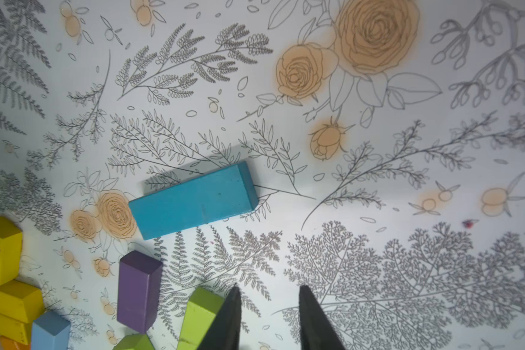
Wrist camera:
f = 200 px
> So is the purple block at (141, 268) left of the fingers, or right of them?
Left
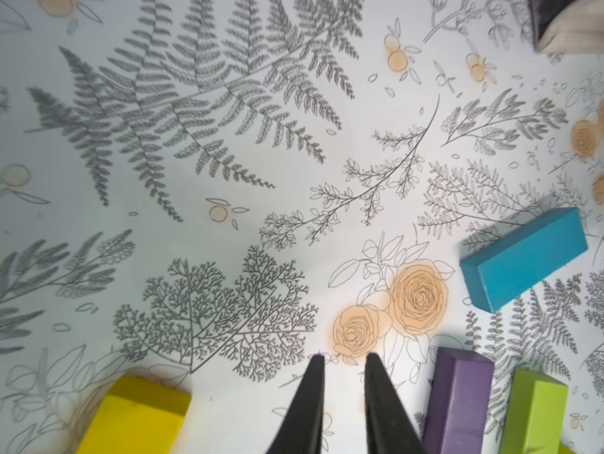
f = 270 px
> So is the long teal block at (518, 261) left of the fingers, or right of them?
Right
